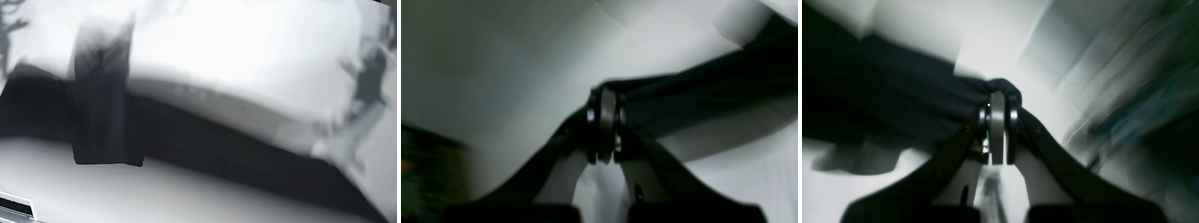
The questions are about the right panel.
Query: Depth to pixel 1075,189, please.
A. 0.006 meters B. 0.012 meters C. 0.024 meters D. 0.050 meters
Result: D
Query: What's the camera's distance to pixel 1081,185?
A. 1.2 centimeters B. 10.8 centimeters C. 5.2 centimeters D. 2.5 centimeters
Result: C
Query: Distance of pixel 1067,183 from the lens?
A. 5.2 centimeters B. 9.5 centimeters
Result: A
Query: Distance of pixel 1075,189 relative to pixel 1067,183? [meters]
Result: 0.003 meters
